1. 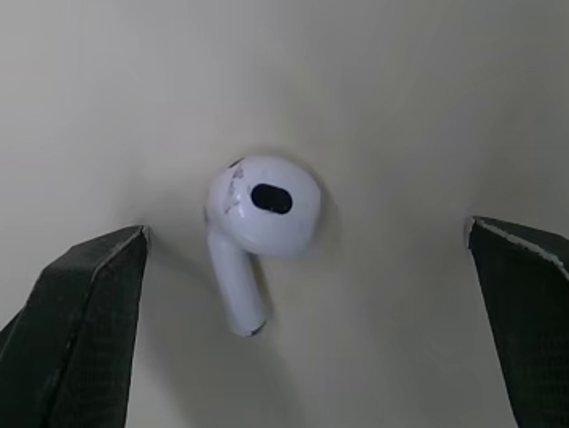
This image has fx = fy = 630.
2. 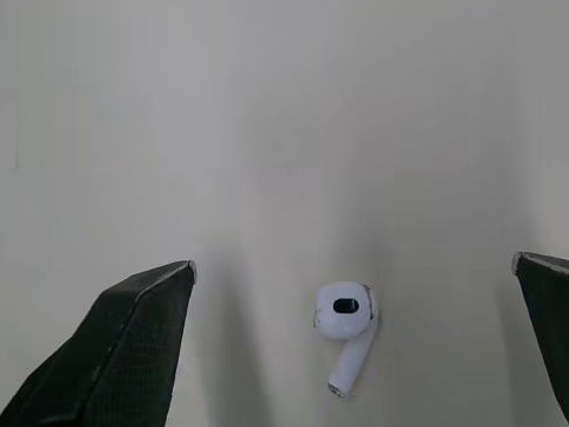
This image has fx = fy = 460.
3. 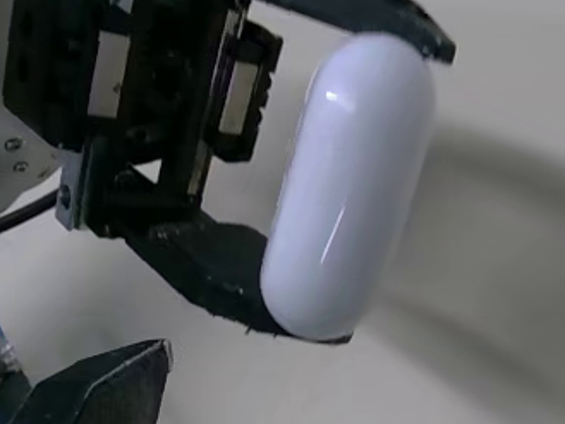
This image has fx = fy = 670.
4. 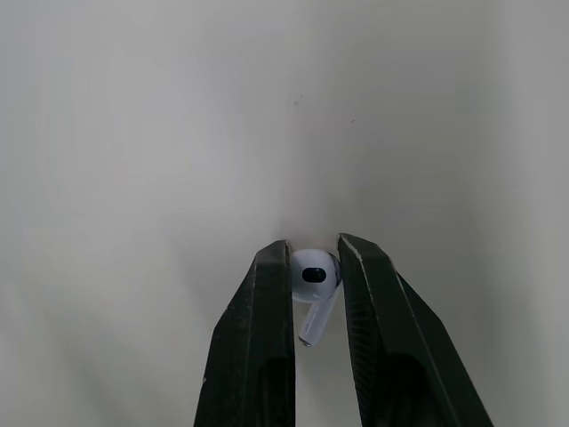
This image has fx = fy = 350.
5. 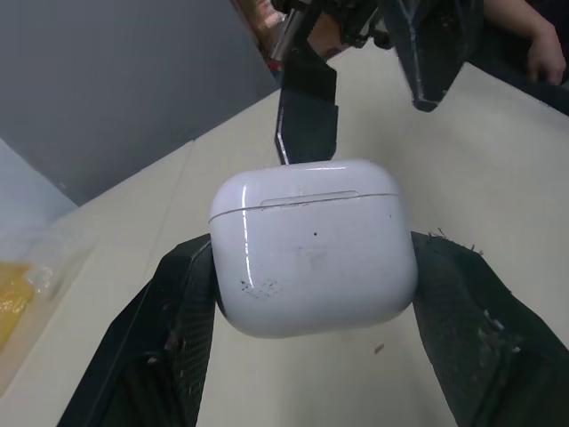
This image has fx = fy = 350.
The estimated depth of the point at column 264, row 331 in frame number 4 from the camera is 2.5 inches.
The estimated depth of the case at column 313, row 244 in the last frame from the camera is 3.2 inches.
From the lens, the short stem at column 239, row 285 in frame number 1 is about 4.2 inches away.
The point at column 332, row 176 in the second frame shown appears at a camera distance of 5.0 inches.
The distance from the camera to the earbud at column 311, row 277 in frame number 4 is 3.9 inches.
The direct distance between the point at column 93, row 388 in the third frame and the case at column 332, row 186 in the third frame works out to 1.8 inches.
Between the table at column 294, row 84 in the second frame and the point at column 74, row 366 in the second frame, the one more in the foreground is the point at column 74, row 366 in the second frame.
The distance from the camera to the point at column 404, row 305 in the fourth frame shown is 2.6 inches.
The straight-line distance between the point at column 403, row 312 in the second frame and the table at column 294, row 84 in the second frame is 2.7 inches.
